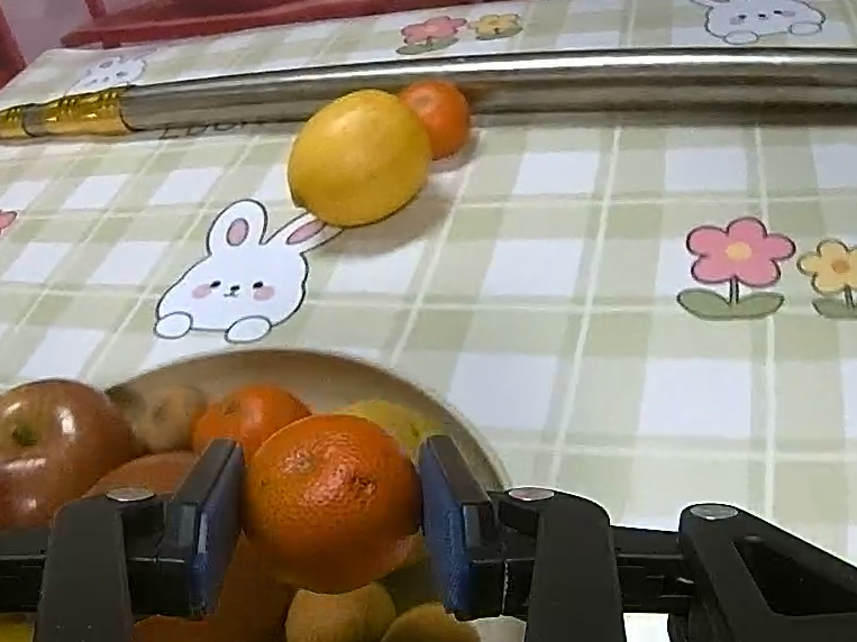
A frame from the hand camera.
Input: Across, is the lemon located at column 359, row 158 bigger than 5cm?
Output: Yes.
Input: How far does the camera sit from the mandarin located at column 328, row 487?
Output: 13cm.
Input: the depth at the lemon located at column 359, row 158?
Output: 35cm.
